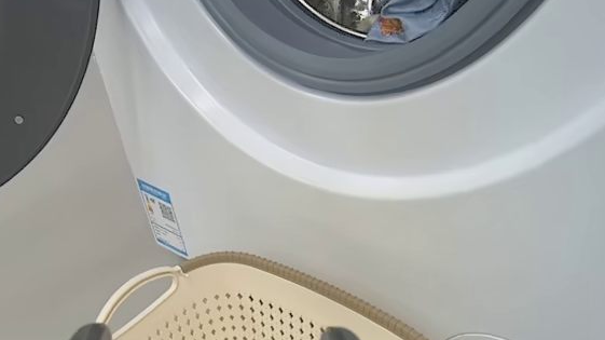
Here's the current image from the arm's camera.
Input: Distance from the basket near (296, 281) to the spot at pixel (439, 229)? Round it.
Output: ~0.14 meters
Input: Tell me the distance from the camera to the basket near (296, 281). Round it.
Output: ~0.48 meters
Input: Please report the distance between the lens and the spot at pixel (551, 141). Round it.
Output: ~0.33 meters
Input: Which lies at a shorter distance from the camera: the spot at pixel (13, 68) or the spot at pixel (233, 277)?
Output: the spot at pixel (13, 68)
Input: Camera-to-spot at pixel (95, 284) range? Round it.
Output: ~0.68 meters
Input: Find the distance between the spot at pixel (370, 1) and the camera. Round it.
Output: ~0.48 meters
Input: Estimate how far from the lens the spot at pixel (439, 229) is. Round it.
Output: ~0.40 meters
